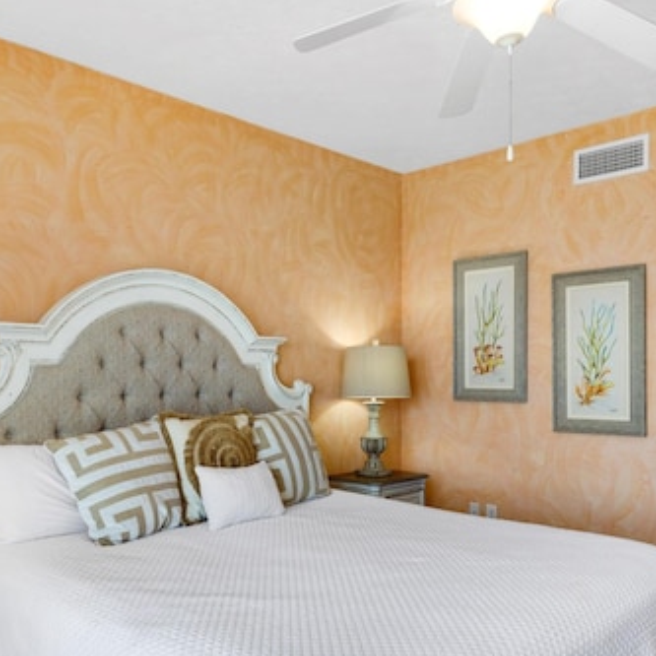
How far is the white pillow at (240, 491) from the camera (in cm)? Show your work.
Endpoints: (201, 500), (277, 483)
Actual span ≈ 30.2 cm
Span in the image = √((277 − 201)² + (500 − 483)²) = 78 px
Focal length ≈ 690 px
Distance from the camera = focal length × actual span ÷ span in the image = 690 × 30.2 ÷ 78 = 267.2 cm
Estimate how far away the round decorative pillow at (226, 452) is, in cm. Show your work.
Endpoints: (186, 463), (251, 430)
Actual span ≈ 30.1 cm
Span in the image = √((251 − 186)² + (463 − 430)²) = 73 px
Distance from the camera = focal length × actual span ÷ span in the image = 690 × 30.1 ÷ 73 = 284.5 cm
